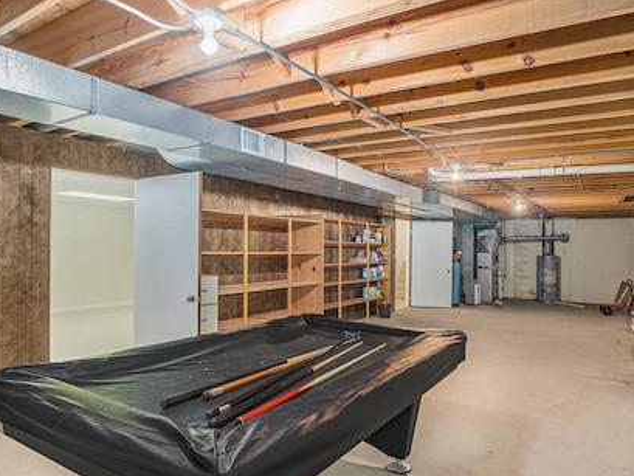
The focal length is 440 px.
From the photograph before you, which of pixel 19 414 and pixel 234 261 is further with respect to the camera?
pixel 234 261

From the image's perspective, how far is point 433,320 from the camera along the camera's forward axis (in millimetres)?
7937

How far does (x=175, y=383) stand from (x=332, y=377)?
677 mm

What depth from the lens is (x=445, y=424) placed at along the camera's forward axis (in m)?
3.32

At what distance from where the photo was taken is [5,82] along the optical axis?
7.46 feet

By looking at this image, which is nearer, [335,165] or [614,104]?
[614,104]

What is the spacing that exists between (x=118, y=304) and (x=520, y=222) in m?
9.89

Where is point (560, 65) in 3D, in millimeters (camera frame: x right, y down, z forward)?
(1443, -1016, 2682)

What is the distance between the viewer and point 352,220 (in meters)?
7.31

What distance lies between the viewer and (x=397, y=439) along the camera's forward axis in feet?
8.40

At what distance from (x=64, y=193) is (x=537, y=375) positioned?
8033mm

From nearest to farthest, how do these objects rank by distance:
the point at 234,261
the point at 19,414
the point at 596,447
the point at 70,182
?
the point at 19,414 < the point at 596,447 < the point at 234,261 < the point at 70,182

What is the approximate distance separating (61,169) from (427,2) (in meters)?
3.39

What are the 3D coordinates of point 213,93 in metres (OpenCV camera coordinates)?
(-0.71, -0.98, 3.06)

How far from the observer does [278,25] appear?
7.14ft

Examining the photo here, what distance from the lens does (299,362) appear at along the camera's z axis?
86.8 inches

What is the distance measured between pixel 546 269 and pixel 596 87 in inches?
353

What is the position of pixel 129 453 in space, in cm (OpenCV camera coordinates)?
(-48, 55, 112)

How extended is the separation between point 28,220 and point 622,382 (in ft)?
18.7

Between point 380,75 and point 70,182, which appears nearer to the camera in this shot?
point 380,75

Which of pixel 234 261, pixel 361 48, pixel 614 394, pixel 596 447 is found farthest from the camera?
pixel 234 261

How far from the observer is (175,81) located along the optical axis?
10.1 feet

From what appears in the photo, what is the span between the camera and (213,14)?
1.80m
